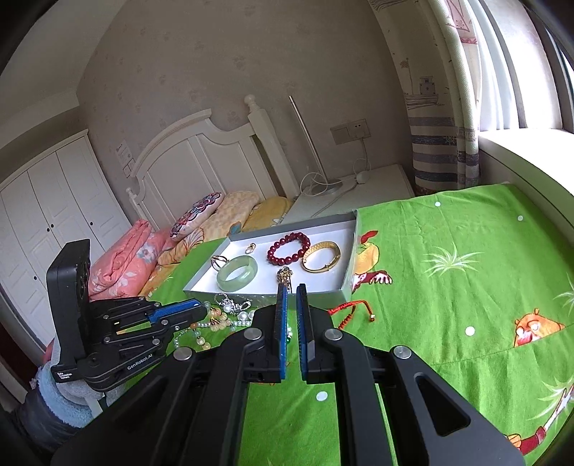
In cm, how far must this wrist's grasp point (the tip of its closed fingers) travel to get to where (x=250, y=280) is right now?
23.0

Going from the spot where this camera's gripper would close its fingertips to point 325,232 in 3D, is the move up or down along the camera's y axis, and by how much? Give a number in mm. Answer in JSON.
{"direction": "up", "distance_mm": 46}

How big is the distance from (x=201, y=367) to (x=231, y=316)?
0.823 feet

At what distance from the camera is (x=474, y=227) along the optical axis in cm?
22.6

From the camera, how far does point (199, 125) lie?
106.4cm

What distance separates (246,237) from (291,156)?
741 mm

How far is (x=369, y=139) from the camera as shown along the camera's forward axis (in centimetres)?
89.6

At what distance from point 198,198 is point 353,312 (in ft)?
4.542

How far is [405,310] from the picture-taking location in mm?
193

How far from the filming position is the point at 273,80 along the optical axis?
85.7 cm

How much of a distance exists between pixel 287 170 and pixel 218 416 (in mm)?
1099

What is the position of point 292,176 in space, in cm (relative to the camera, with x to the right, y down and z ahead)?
(1.6, -31.3, 110.0)

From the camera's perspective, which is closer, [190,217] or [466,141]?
[466,141]

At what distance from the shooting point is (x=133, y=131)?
1.264 meters

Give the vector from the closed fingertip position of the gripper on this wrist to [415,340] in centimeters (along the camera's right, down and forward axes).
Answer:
(11.3, 5.7, 3.1)

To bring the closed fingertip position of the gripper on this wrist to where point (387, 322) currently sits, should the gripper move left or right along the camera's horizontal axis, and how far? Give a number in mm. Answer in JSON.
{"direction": "right", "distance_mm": 97}

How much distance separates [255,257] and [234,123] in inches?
37.09

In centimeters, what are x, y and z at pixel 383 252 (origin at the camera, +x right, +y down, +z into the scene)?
(12.8, 2.0, 28.0)

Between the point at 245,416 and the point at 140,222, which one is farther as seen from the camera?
the point at 140,222

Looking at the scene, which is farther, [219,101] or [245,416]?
[219,101]

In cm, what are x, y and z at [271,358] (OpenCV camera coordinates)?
(-0.6, 4.2, 6.9)

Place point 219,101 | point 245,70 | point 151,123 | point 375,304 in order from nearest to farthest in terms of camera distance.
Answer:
point 375,304, point 245,70, point 219,101, point 151,123

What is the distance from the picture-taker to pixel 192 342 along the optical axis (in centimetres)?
27.9

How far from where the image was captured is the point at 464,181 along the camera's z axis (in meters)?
0.405

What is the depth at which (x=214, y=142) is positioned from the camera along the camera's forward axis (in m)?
1.105

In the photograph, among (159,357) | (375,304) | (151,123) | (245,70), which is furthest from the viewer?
(151,123)

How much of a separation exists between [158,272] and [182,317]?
110.9cm
